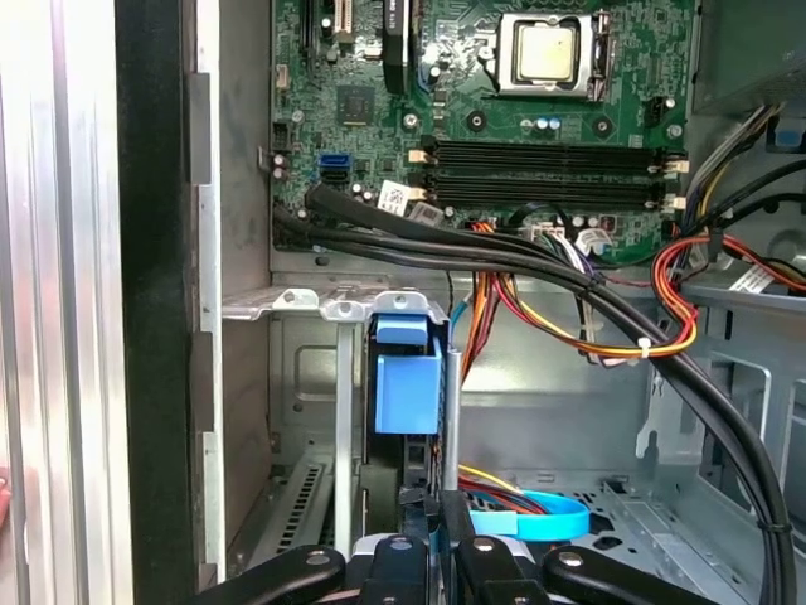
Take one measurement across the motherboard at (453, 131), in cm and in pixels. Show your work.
True size ≈ 24.5 cm
Edges: (272, 131), (684, 131)
Apparent size = 684 - 272 = 412 px
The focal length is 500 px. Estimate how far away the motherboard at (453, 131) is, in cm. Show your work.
Distance from the camera = focal length * true size / apparent size = 500 * 24.5 / 412 = 29.7 cm
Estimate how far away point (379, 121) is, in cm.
29.5
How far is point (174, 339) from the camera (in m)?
0.147
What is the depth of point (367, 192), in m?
0.289
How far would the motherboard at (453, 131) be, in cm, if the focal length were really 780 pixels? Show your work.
Distance from the camera = focal length * true size / apparent size = 780 * 24.5 / 412 = 46.4 cm
